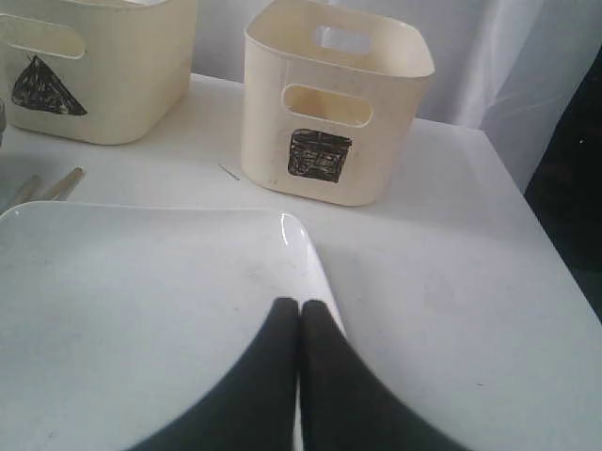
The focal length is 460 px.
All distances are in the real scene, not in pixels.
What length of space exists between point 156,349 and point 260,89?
0.727ft

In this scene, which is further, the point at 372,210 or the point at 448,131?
the point at 448,131

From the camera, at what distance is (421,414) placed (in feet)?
0.201

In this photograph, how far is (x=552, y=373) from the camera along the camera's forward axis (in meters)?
0.332

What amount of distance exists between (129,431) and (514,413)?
0.234m

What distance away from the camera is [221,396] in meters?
0.069

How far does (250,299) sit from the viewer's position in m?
0.344

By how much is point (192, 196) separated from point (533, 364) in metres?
0.315

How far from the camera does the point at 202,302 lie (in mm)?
334

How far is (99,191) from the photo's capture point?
0.427 m

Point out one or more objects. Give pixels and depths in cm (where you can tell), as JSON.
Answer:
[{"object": "square bin", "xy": [334, 113]}, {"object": "square plate", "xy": [141, 282], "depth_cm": 34.1}]

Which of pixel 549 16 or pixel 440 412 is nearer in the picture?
pixel 440 412

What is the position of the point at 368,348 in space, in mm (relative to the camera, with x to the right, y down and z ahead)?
(12, 25, 81)

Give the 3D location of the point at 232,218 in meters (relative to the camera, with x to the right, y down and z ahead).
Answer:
(-0.058, 0.012, 0.405)

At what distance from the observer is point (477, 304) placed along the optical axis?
379 millimetres

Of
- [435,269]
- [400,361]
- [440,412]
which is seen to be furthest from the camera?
[435,269]

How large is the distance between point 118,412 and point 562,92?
719 mm

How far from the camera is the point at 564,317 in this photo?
0.383m
